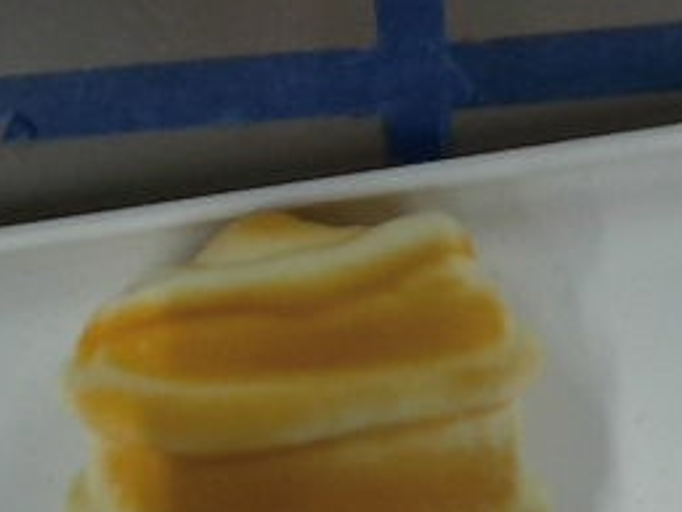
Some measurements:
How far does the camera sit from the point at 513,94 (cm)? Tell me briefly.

18 centimetres, roughly.

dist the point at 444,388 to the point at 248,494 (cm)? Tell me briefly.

approx 3 centimetres

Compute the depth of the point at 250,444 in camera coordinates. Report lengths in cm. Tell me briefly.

Approximately 15 centimetres.

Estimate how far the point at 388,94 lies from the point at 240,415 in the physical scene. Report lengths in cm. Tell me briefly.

Straight line: 6 centimetres.

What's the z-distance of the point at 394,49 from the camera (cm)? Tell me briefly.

18 centimetres from the camera.

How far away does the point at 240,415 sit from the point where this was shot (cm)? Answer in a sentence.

Its depth is about 15 centimetres.

